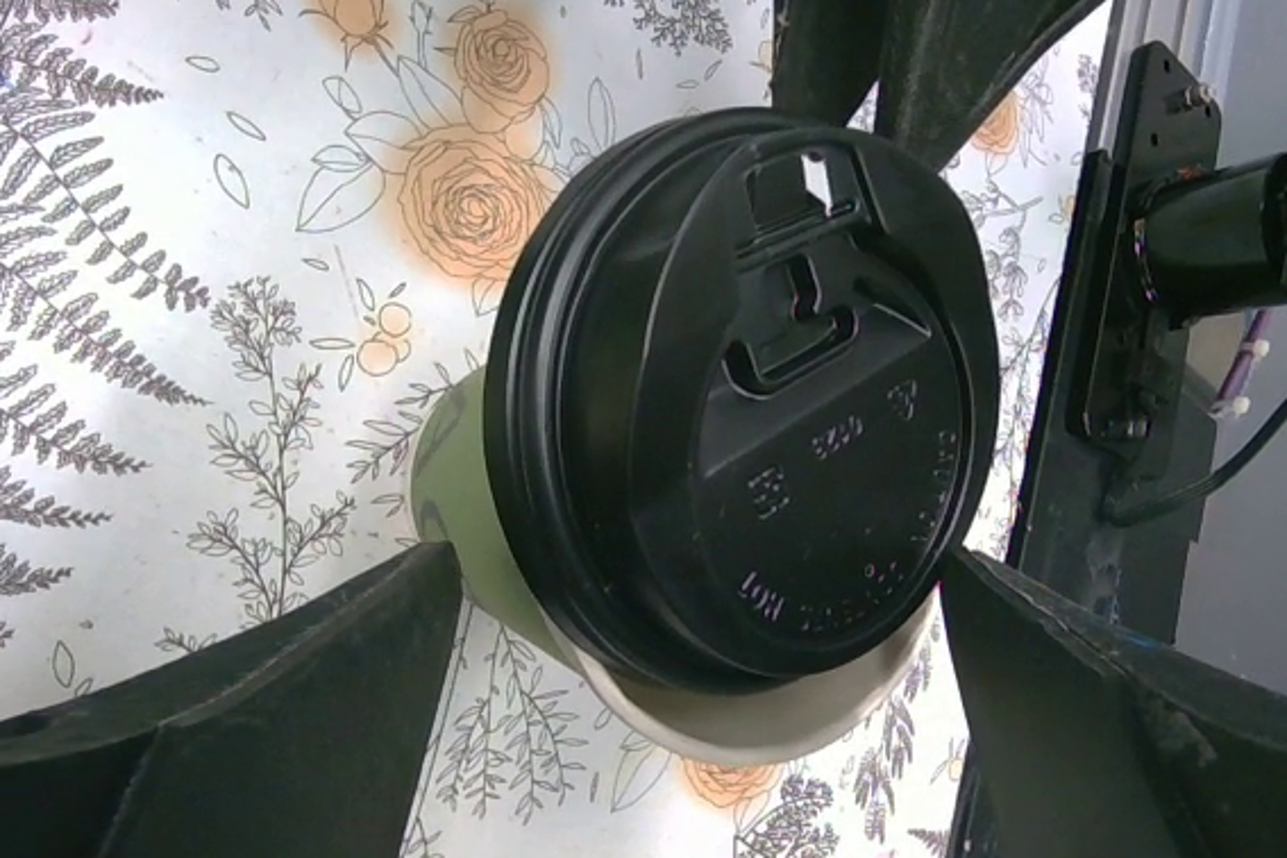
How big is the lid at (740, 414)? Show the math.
True span: about 8.1 cm
Opposite edges: (718, 692), (765, 113)
Apparent span = sqrt((765 - 718)^2 + (692 - 113)^2) = 581 px
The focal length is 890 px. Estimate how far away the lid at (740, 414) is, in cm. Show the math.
Distance = focal length * true span / apparent span = 890 * 8.1 / 581 = 12.4 cm
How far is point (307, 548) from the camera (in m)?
0.21
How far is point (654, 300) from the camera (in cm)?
10.4
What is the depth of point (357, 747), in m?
0.11
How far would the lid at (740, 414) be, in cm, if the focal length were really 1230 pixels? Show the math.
Distance = focal length * true span / apparent span = 1230 * 8.1 / 581 = 17.1 cm
